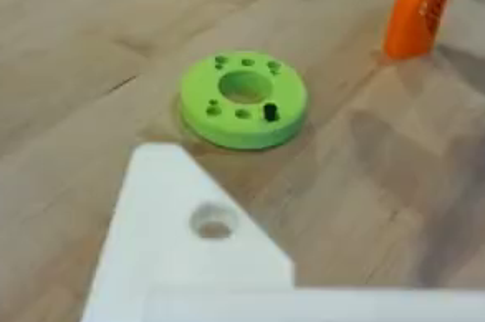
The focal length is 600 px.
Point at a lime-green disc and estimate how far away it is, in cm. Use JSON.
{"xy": [245, 98], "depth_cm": 43.3}
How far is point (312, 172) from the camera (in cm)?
38.9
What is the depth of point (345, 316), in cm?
8.5
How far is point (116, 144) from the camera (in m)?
0.39
